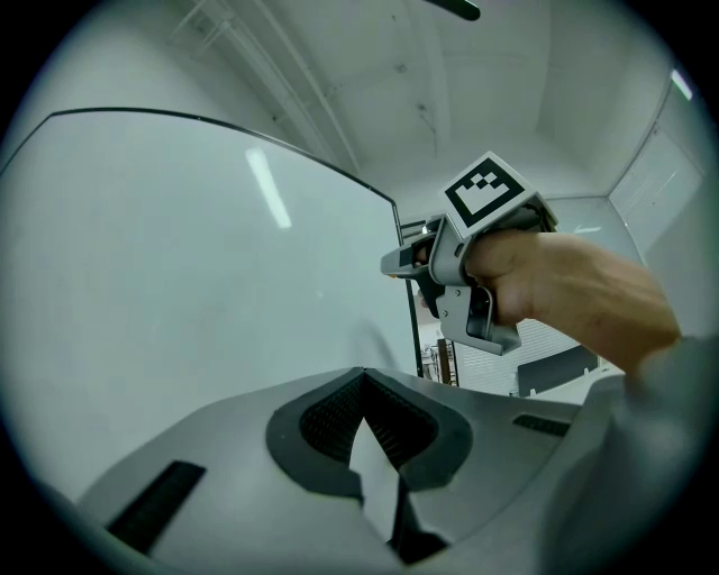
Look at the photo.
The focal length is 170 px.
(1) When you look at this picture and think about how far things are from the camera, which would you say is nearer, the point at (226, 157) or the point at (365, 157)?
Solution: The point at (226, 157).
(2) I want to know how far the point at (334, 136) is from the camera. Report lengths in inches. A rough figure will do.
Solution: 63 inches.
(3) ok so the point at (498, 317) and the point at (235, 240), which one is further away from the camera in this shot
Solution: The point at (235, 240).
(4) So how far away from us is the point at (431, 303) in this picture? Report lengths in inches. A rough figure will do.
Solution: 7 inches.
(5) Say the depth of the point at (397, 356). Report lengths in inches. A rough figure will do.
Solution: 13 inches.
